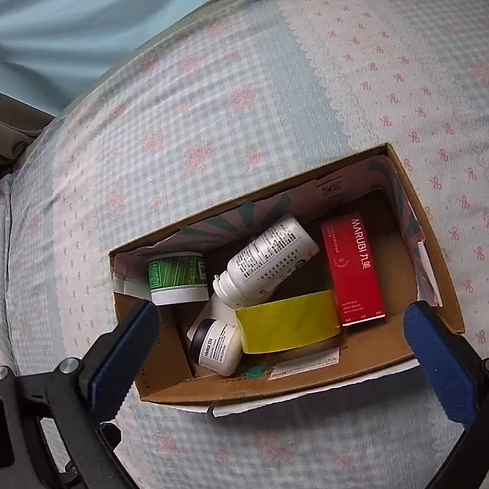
**Question:** With respect to the cardboard box at column 367, row 183, what is the relative position of the red carton at column 346, row 242 along the camera's left/right, up/down and forward/back axes? [centimeters]
**Answer:** 2.4 centimeters to the left, 5.7 centimeters down, 0.7 centimeters back

**Question:** Would a finger opening of 3 centimeters be too small for the white bottle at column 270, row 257? Yes or no?
**Answer:** Yes

**Question:** Seen in the photo, is the white bottle positioned left or right of the red carton at column 346, row 242?
**Answer:** Left

**Question:** Is the red carton at column 346, row 242 under 7 centimeters wide? Yes or no?
**Answer:** Yes

